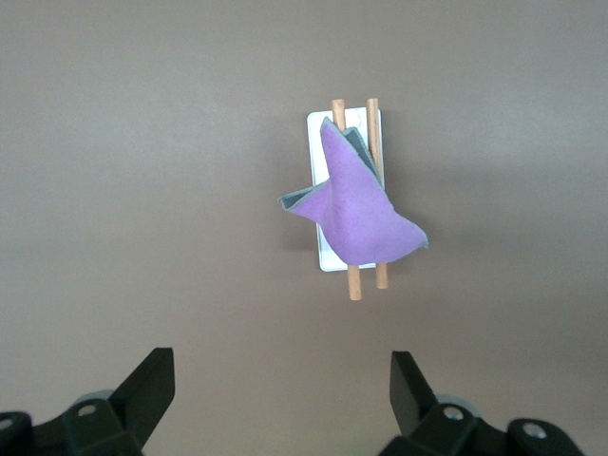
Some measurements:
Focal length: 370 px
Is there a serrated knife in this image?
No.
Judging from the image, how far is the surface at 509,18 from the surface at 12,235?
81.2 centimeters.
Along the viewing direction, how far away is the towel?
43.5 centimeters.
